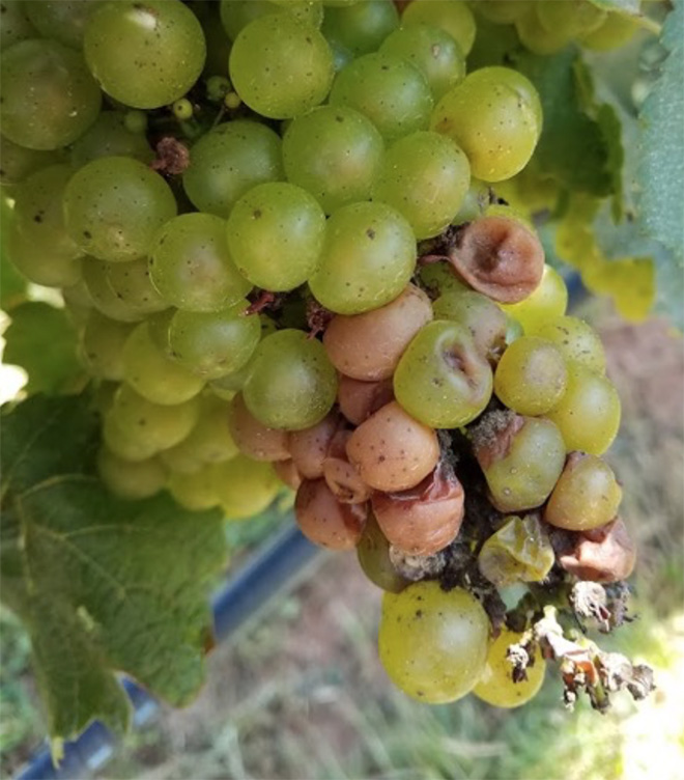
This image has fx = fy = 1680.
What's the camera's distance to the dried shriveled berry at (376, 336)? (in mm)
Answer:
218 mm
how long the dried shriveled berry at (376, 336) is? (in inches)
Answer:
0.6 in
